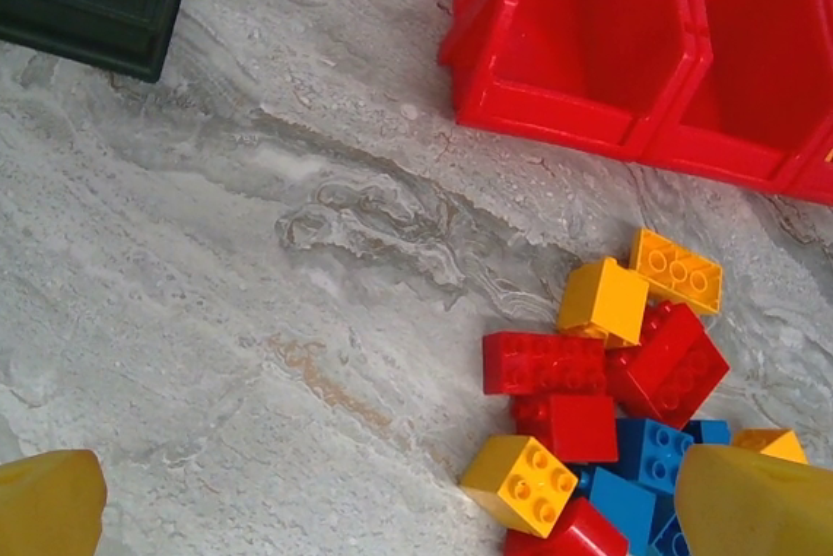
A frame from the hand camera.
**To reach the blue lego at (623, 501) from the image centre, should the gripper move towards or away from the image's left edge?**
away from

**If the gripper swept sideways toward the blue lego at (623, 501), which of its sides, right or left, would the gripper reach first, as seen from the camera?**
left

